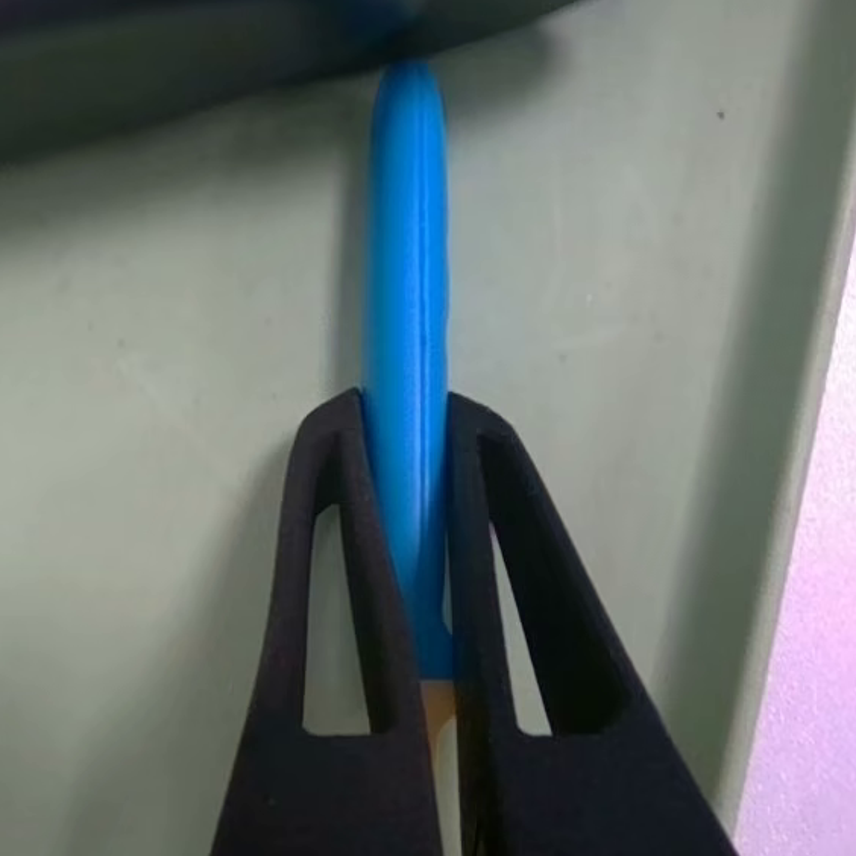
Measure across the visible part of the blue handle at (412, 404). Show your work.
Physical size ≈ 1.0 cm
Endpoints: (365, 405), (447, 404)
Size in pixels = √((447 - 365)² + (405 - 404)²) = 82 px
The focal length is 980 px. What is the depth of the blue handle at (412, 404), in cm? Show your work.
Depth = focal length · physical size / size in pixels = 980 · 1.0 / 82 = 12.0 cm
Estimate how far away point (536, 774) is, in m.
0.077
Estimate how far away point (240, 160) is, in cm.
14.7
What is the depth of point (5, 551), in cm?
14.1
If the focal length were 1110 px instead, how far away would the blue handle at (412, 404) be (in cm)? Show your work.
Depth = focal length · physical size / size in pixels = 1110 · 1.0 / 82 = 13.5 cm
